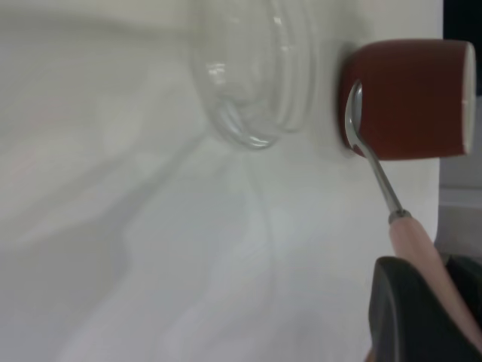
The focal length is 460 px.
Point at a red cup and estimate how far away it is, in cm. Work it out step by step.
Pixel: (417, 82)
Endpoints: (407, 40), (407, 158)
Span in the image = 158 - 40 = 118 px
Physical span: about 8.7 cm
Distance = focal length * physical span / span in the image = 460 * 8.7 / 118 = 33.9 cm
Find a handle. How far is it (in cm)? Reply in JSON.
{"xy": [412, 244], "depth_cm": 12.8}
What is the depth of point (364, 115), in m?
0.339
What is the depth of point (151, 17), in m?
0.182
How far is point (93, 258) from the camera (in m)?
0.160
